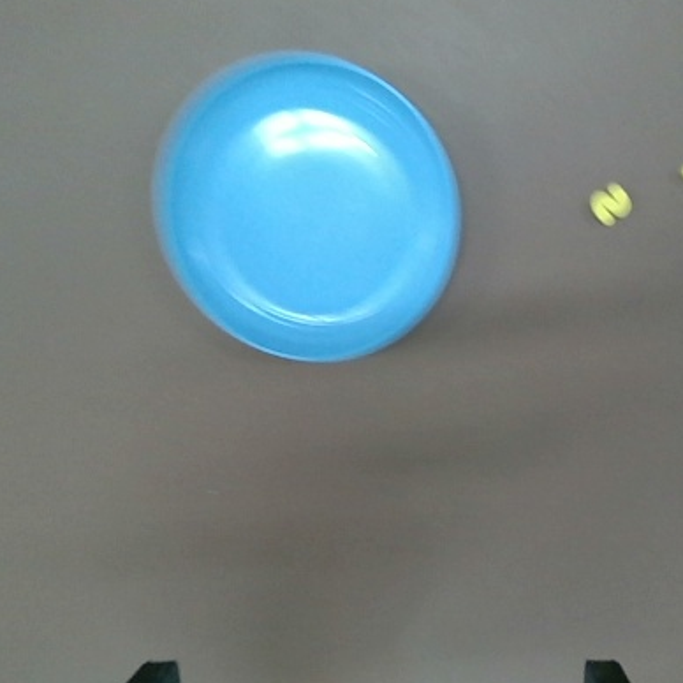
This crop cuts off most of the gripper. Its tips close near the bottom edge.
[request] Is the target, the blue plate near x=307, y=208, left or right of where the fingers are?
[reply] The answer is left.
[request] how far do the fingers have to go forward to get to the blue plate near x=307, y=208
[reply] 31.9 centimetres more.
